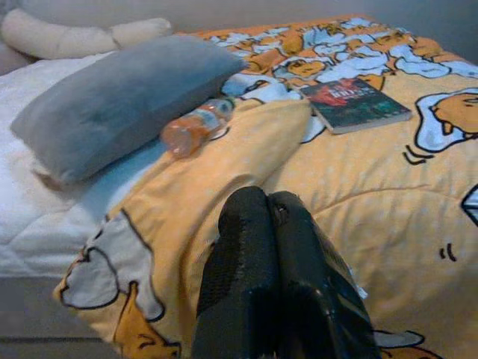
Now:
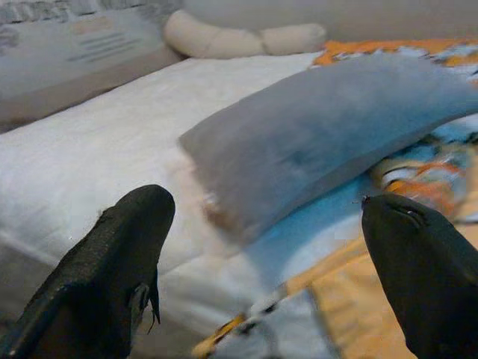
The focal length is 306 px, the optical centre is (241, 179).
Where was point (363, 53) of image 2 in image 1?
[201, 38]
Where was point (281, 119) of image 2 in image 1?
[79, 91]
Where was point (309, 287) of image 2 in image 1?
[122, 209]
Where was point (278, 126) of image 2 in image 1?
[77, 96]
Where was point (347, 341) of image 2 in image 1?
[152, 237]
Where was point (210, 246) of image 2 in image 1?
[50, 206]
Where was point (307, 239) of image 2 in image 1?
[125, 180]
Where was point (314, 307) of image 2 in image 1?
[127, 221]
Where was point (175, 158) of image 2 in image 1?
[20, 150]
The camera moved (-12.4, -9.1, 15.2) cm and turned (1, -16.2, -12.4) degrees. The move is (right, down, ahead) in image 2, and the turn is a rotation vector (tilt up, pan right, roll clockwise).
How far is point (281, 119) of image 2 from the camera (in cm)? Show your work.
Same point in image 1: (79, 91)
Lens distortion: small
Without the rotation = (79, 91) rotated by (-1, 16.2, 12.4) degrees = (197, 84)
Parallax in x = 197 - 281 = -84 px
Pixels from centre = 197 - 241 = -44 px
Depth = (focal length · move right - pixels from centre · move ahead) / parallax = (306 · (-12.4) - (-44) · 15.2) / (-84) = (-3794.4 - (-668.8)) / (-84) = -3125.6 / (-84) = 37.2 cm
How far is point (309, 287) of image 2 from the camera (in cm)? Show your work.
Same point in image 1: (122, 209)
Lens distortion: small
Without the rotation = (122, 209) rotated by (-1, 16.2, 12.4) degrees = (209, 197)
Parallax in x = 209 - 309 = -100 px
Pixels from centre = 209 - 241 = -32 px
Depth = (focal length · move right - pixels from centre · move ahead) / parallax = (306 · (-12.4) - (-32) · 15.2) / (-100) = (-3794.4 - (-486.4)) / (-100) = -3308 / (-100) = 33.1 cm
